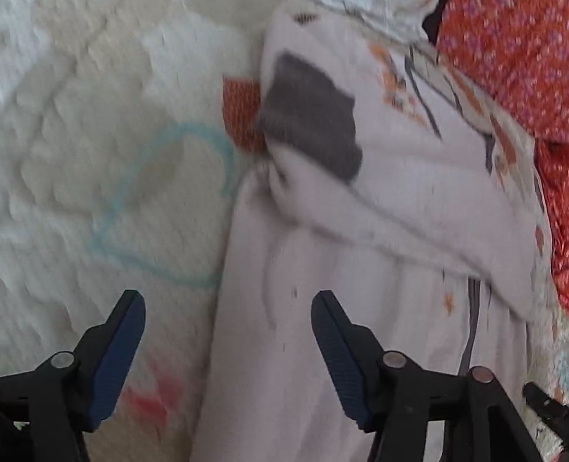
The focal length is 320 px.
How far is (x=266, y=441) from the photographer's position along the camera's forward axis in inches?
5.25

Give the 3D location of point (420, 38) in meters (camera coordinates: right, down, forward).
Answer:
(0.204, -0.260, 0.363)

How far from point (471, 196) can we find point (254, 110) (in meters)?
0.22

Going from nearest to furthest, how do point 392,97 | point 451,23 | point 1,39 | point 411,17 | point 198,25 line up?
point 1,39 → point 198,25 → point 392,97 → point 411,17 → point 451,23

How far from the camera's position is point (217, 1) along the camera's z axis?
0.21m

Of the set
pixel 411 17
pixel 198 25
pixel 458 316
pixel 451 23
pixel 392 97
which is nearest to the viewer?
pixel 198 25

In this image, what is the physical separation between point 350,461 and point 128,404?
131mm

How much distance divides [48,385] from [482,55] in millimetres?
671

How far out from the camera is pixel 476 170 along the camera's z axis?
0.997ft

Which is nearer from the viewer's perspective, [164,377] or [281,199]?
[164,377]

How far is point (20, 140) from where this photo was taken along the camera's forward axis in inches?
4.49

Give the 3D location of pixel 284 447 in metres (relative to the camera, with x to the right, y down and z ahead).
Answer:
(0.005, 0.110, 0.137)

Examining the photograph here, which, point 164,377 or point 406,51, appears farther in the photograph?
point 406,51

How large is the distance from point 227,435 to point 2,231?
141mm

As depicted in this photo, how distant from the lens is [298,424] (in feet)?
0.47

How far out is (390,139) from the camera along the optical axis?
24.7cm

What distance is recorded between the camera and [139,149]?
15.2cm

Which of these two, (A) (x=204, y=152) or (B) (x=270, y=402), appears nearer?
(B) (x=270, y=402)

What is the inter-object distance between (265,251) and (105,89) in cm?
12.9

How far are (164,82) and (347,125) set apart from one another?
0.12 meters

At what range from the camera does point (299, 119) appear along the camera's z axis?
0.18m

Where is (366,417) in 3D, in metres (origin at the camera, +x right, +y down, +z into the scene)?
(0.022, 0.046, 0.067)

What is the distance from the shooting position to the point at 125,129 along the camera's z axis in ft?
0.49
